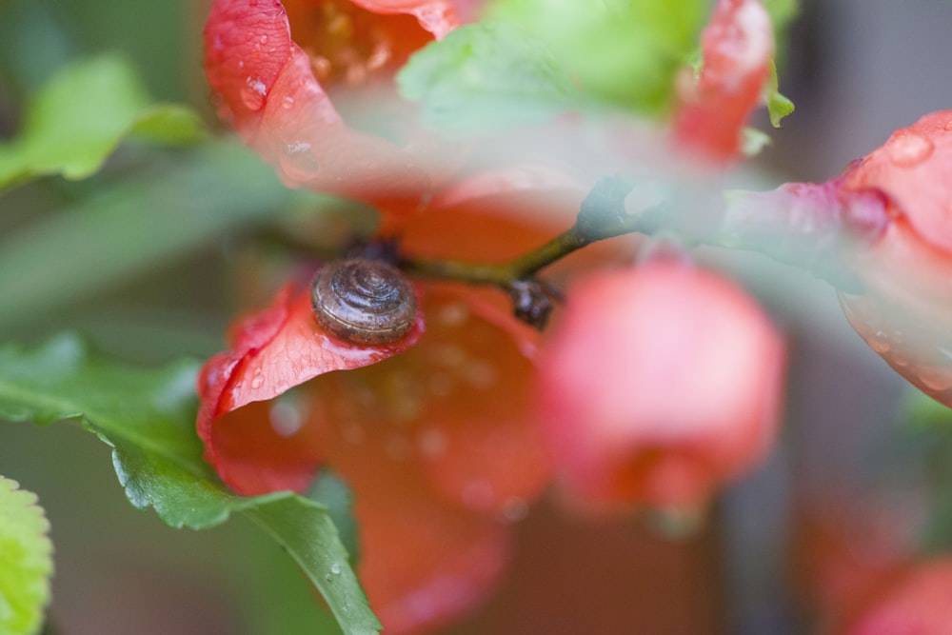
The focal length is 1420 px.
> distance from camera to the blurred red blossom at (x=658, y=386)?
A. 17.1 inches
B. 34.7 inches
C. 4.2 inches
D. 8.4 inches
C
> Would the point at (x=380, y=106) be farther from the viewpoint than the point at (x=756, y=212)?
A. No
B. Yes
B
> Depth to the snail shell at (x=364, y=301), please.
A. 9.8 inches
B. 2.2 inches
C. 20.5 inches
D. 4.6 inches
D
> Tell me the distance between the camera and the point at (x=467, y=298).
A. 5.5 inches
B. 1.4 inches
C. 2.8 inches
A
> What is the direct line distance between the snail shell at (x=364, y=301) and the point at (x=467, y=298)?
0.9 inches.
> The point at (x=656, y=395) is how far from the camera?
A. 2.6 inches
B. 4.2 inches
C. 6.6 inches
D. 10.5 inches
B
